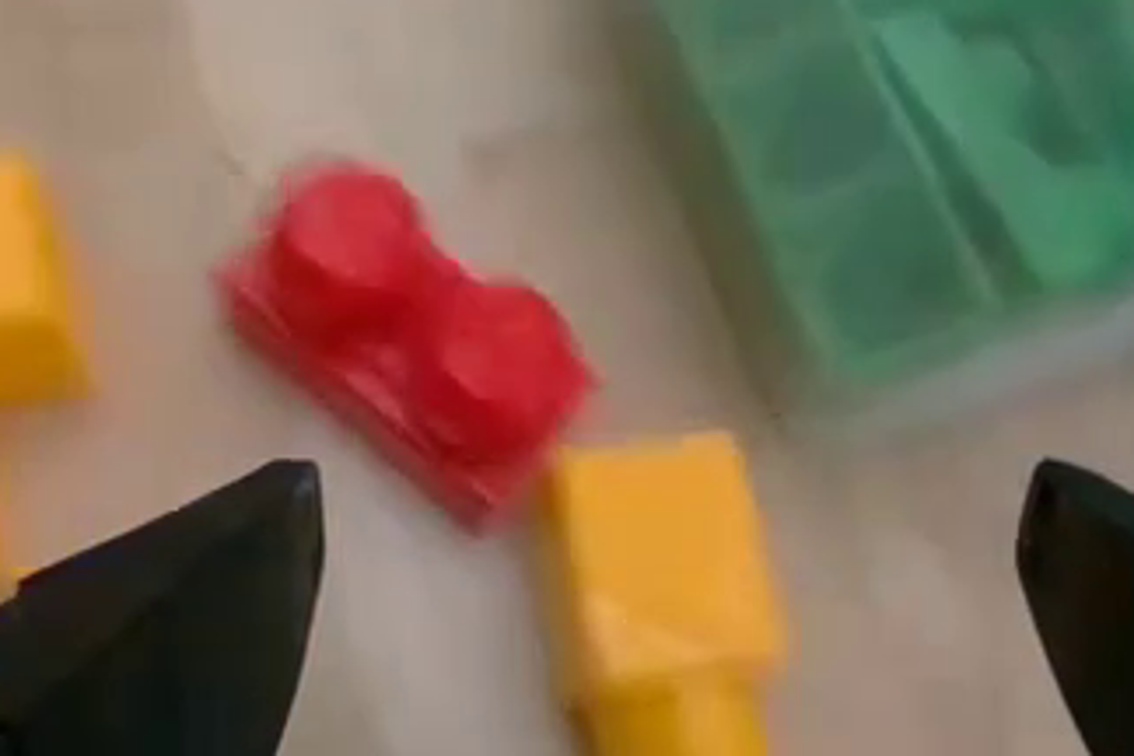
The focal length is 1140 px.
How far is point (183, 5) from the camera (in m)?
0.22
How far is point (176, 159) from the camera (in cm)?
20.4
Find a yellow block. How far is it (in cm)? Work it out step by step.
Location: (652, 589)
Endpoints: (552, 646), (785, 618)
Apparent size = sqrt((785 - 552)**2 + (646 - 618)**2) = 235 px
Physical size ~ 3.5 cm
Distance from the camera = focal length * physical size / apparent size = 1140 * 3.5 / 235 = 17.0 cm
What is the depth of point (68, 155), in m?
0.20
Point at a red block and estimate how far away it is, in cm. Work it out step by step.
Location: (411, 344)
Endpoints: (268, 217), (547, 445)
Apparent size = sqrt((547 - 268)**2 + (445 - 217)**2) = 360 px
Physical size ~ 5.5 cm
Distance from the camera = focal length * physical size / apparent size = 1140 * 5.5 / 360 = 17.4 cm
